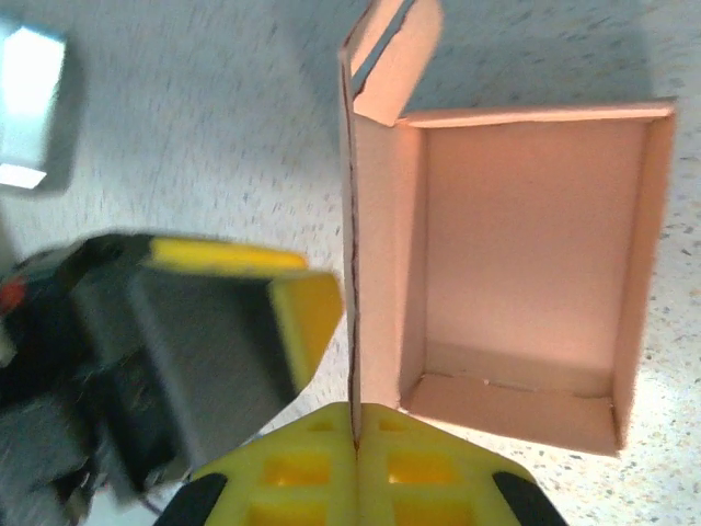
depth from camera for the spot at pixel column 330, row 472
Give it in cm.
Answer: 6.5
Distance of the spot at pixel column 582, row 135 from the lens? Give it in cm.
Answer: 19.5
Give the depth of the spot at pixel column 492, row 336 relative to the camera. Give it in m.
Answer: 0.233
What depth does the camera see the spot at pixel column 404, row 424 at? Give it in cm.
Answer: 7.9
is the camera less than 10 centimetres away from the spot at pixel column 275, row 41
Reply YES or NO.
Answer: NO
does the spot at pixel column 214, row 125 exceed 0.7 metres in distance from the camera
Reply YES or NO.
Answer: NO
